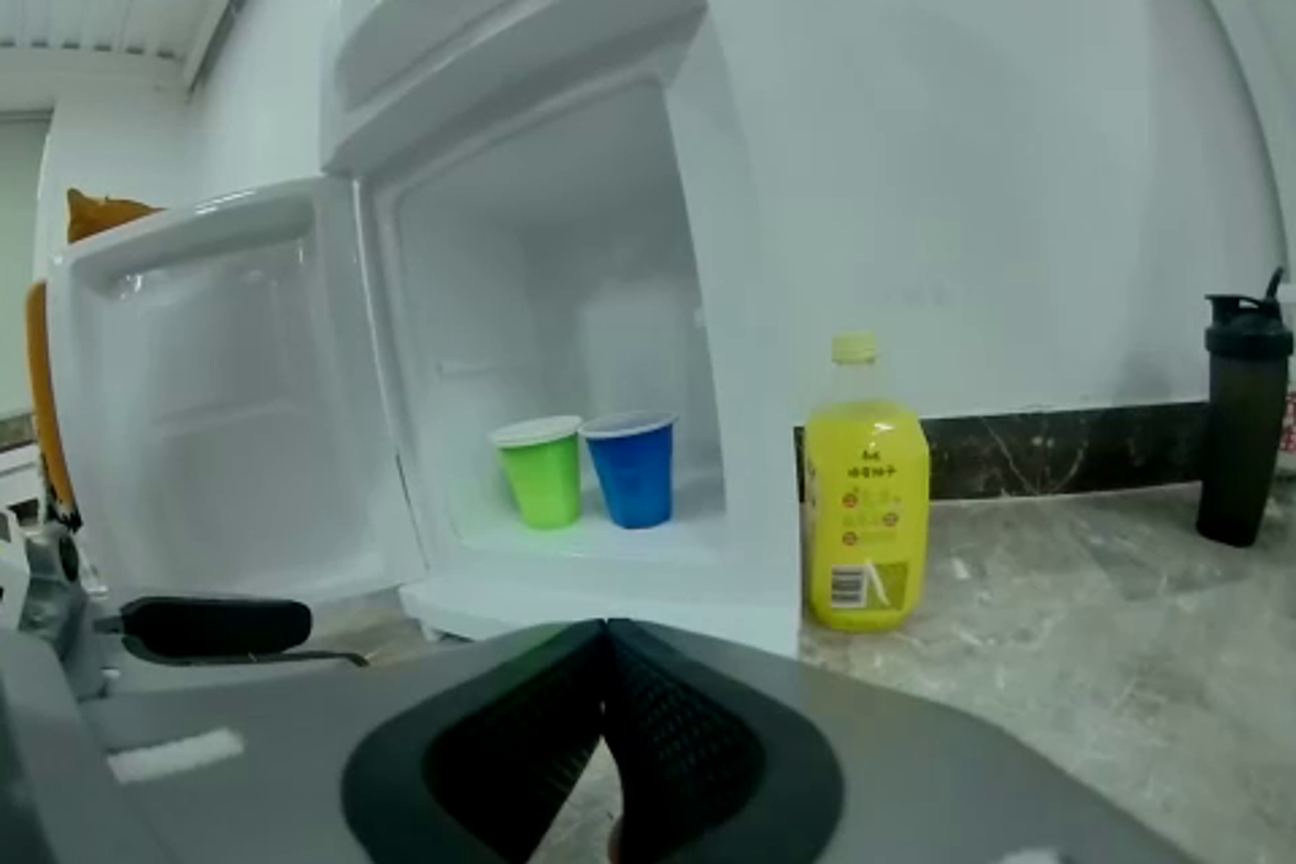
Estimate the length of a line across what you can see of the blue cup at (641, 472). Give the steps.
Real size ≈ 5.4 cm
Edges: (595, 472), (673, 472)
Size in pixels = 673 − 595 = 78 px
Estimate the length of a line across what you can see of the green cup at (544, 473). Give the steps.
Real size ≈ 5.9 cm
Edges: (500, 473), (579, 473)
Size in pixels = 579 − 500 = 79 px
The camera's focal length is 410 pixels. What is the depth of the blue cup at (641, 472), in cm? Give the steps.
Distance from the camera = focal length × real size / size in pixels = 410 × 5.4 / 78 = 28.4 cm
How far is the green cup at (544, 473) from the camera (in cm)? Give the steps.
Distance from the camera = focal length × real size / size in pixels = 410 × 5.9 / 79 = 30.6 cm
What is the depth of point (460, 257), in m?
0.329
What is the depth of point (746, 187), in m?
0.173
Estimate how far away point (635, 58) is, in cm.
17.8
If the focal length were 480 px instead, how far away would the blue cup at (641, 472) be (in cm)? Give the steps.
Distance from the camera = focal length × real size / size in pixels = 480 × 5.4 / 78 = 33.2 cm
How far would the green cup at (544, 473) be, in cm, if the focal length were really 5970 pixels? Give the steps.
Distance from the camera = focal length × real size / size in pixels = 5970 × 5.9 / 79 = 445.9 cm
